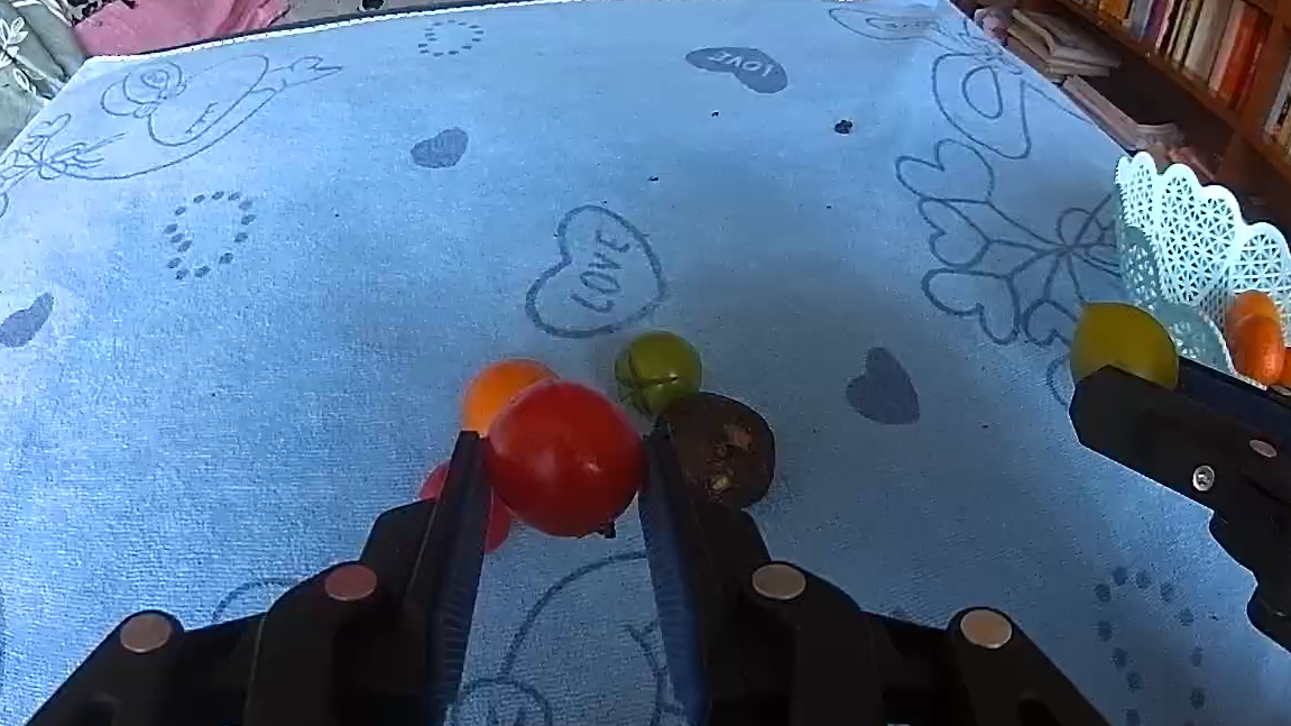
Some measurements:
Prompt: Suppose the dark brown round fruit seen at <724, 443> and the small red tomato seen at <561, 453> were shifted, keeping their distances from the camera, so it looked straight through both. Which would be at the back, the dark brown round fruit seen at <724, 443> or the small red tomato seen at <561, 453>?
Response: the dark brown round fruit

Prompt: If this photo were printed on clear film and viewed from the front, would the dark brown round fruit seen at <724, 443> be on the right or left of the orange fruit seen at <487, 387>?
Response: right

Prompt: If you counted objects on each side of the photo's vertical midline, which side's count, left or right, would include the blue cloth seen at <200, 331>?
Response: left

